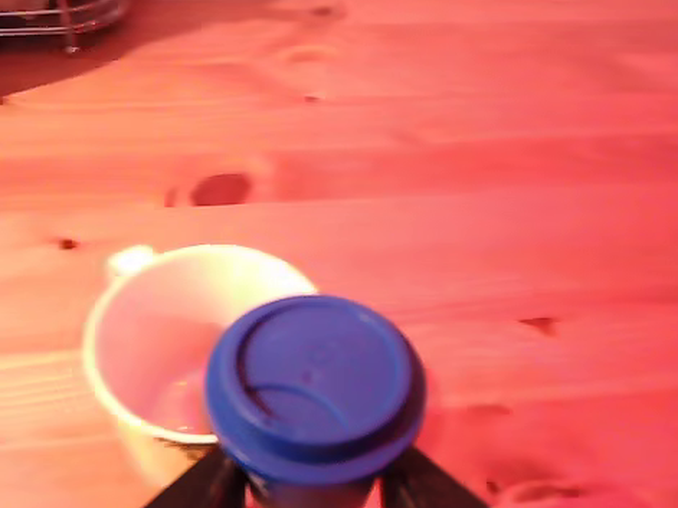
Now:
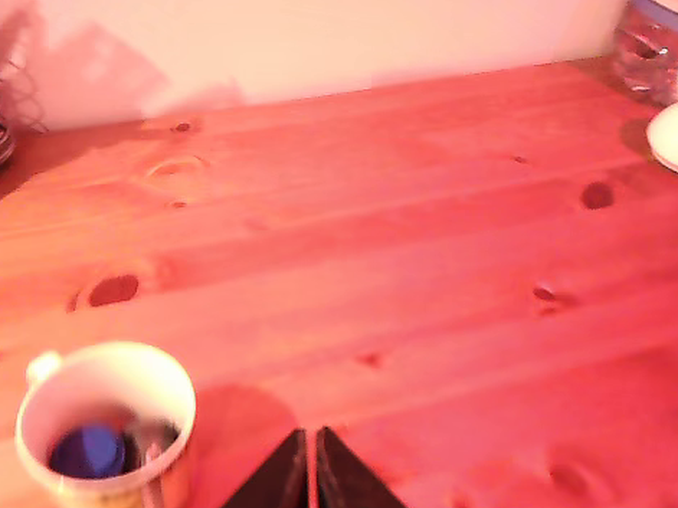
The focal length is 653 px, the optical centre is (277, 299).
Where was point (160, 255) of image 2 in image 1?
[282, 155]
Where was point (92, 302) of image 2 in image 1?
[194, 200]
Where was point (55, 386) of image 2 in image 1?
[140, 289]
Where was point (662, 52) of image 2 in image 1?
out of view
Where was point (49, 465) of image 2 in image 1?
[122, 388]
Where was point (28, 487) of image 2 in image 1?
[92, 411]
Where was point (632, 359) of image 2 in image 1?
out of view
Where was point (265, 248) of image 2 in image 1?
[413, 164]
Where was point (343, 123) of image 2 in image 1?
[522, 28]
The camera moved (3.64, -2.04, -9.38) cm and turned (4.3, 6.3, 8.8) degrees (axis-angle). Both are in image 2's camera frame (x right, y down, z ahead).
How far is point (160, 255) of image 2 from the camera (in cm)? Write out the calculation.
In image 1: (282, 155)
Lens distortion: small
Without the rotation = (282, 155) rotated by (-4.3, -6.3, -8.8) degrees = (192, 211)
Shift in y = 211 - 255 = -44 px
Pixels from centre = 211 - 299 = -88 px
Depth = (focal length × move down - pixels from centre × move ahead) / shift = (653 × (-2.04) - (-88) × (-9.38)) / (-44) = (-1332.12 - 825.44) / (-44) = -2157.56 / (-44) = 49.0 cm
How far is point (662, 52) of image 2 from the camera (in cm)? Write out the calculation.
In image 1: out of view, so can't triangulate
Estimated depth ≈ 63.5 cm
